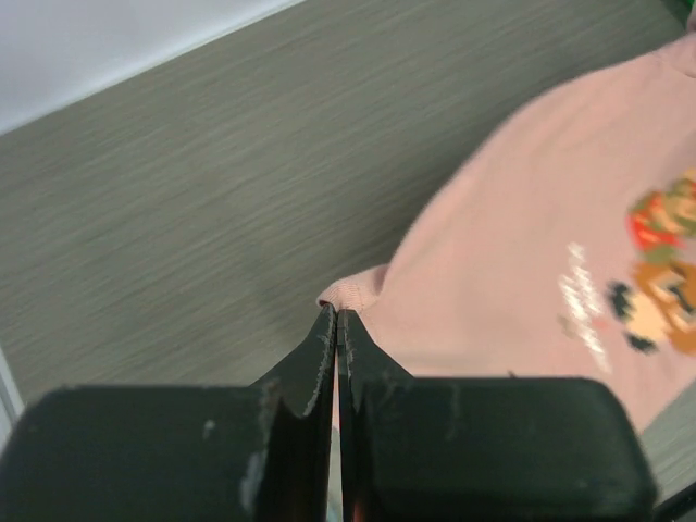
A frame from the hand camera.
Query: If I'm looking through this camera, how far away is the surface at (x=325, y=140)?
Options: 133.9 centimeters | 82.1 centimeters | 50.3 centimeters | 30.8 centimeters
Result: 50.3 centimeters
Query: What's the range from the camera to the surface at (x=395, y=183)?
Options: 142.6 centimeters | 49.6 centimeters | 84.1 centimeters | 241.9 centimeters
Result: 49.6 centimeters
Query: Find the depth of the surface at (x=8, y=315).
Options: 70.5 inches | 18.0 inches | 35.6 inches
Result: 18.0 inches
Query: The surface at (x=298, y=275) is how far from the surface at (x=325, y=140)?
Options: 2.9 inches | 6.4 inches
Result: 6.4 inches
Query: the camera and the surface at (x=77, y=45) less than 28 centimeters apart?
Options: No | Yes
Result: No
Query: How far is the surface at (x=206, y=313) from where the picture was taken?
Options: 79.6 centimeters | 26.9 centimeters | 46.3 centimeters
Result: 46.3 centimeters
